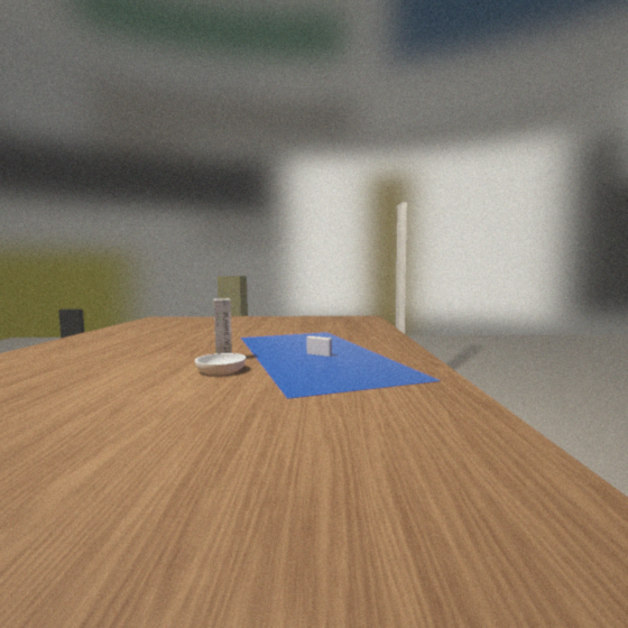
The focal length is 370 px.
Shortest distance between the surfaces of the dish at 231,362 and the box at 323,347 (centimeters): 14.5
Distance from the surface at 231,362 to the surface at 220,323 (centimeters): 11.6
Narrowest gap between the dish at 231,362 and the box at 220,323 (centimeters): 2.7
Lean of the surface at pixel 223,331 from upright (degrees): 0
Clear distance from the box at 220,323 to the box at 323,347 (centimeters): 14.6
